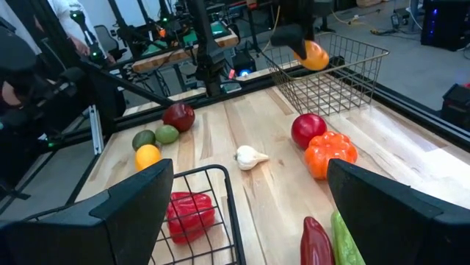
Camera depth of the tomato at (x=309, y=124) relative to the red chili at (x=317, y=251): farther.
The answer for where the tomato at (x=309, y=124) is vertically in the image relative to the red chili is up.
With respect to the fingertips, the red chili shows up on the right side of the frame.
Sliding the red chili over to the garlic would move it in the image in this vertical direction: up.
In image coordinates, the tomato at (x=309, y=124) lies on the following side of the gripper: right.
